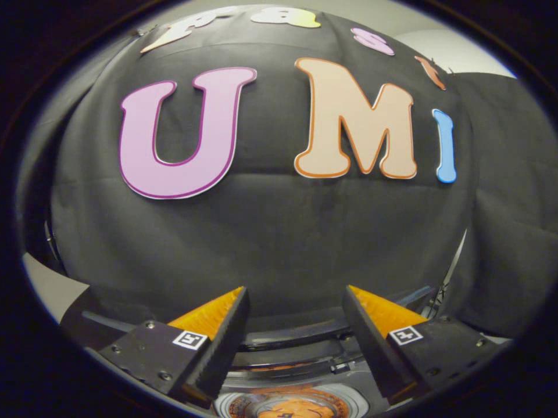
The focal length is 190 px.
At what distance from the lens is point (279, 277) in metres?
0.335

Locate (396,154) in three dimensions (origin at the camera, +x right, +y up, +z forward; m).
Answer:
(0.224, 0.126, 0.304)

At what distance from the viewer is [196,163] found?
0.897 ft

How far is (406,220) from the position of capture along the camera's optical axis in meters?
0.355

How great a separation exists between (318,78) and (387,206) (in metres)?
0.309

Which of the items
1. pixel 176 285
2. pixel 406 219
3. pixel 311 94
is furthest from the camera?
pixel 406 219

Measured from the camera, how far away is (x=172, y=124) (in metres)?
0.253

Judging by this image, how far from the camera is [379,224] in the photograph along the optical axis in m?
0.344

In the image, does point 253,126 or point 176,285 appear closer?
point 253,126

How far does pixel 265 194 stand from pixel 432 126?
449 millimetres

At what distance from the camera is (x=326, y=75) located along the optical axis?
0.791 feet

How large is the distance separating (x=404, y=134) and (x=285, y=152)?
251mm

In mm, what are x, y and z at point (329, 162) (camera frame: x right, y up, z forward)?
(79, 86, 292)

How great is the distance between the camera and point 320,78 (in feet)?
0.795

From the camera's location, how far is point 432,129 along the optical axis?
1.034ft

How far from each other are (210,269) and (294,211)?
0.192 meters

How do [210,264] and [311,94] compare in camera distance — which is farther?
[210,264]

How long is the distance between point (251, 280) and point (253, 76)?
412 millimetres

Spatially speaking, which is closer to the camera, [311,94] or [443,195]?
[311,94]

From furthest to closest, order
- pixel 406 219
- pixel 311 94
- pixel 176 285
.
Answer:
pixel 406 219 → pixel 176 285 → pixel 311 94

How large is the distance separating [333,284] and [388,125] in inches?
15.07

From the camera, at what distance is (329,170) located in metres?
0.297

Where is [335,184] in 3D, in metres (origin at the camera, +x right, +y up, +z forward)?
(0.094, 0.048, 0.311)
